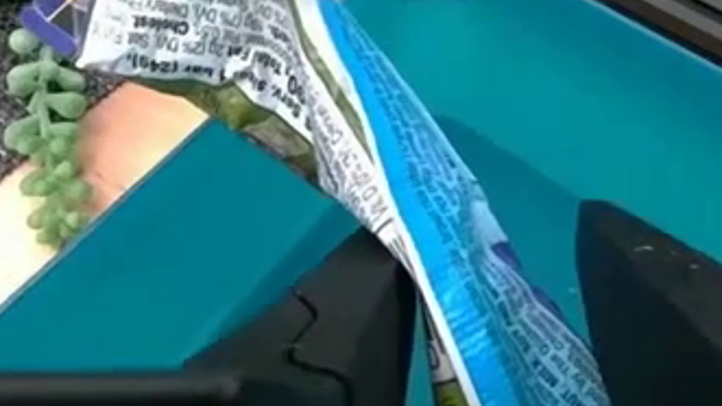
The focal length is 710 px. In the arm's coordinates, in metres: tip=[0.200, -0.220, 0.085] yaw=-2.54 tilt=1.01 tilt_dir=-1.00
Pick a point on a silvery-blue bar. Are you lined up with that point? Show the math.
Silvery-blue bar: at (319, 125)
Where the gripper would land if it went straight down: (455, 391)
Offset right in the image ≈ -0.026 m
Offset up in the image ≈ 0.002 m
Image right, in the arm's axes = (cos(yaw), sin(yaw)) = (cos(-2.54), sin(-2.54)) = (-0.824, -0.566)
Image up, in the arm's axes = (-sin(yaw), cos(yaw)) = (0.566, -0.824)
Move = offset right · image right + offset up · image up = -0.026 · (-0.824, -0.566) + 0.002 · (0.566, -0.824) = (0.023, 0.013) m
New position = tip + move = (0.200, -0.220) + (0.023, 0.013) = (0.223, -0.207) m
Length of the move = √(0.023² + 0.013²) = 0.026 m
Lined up (within 0.02 m)? 0.026 ≥ 0.02, so no
